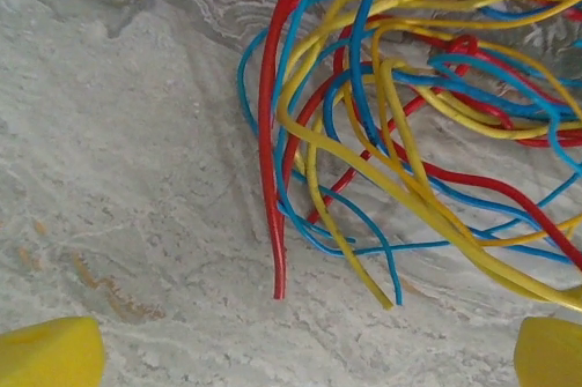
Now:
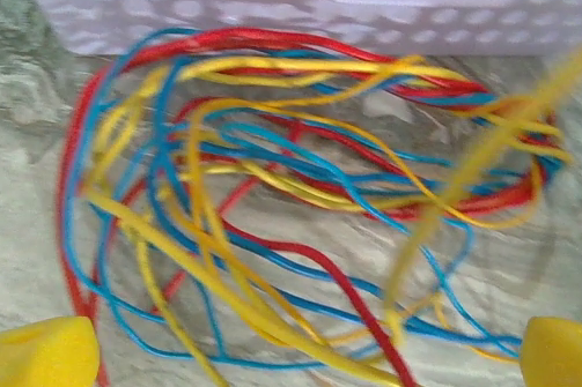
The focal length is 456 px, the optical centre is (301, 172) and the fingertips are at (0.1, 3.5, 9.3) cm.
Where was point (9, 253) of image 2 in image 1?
[93, 133]
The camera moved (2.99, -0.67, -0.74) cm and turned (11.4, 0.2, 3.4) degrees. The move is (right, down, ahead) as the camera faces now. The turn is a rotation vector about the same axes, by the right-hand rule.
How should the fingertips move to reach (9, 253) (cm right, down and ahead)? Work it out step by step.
In image 1: (93, 133)
Lens distortion: small
Without the rotation = (93, 133) rotated by (-11.4, -0.2, -3.4) degrees = (91, 237)
Shift in x = 91 - 9 = 82 px
Pixels from centre = 91 - 301 = -210 px
Depth = (focal length * move right - pixels from centre * move ahead) / shift = (456 * 2.99 - (-210) * (-0.74)) / 82 = (1363.44 - 155.4) / 82 = 1208.04 / 82 = 14.7 cm
Right of the camera: about -9.6 cm
Down from the camera: about 2.6 cm
Offset = (right, down, depth) - fingertips = (-9.6, 2.6, 14.7) - (0.1, 3.5, 9.3) = (-9.7, -0.9, 5.4) cm
Between the fingers? no
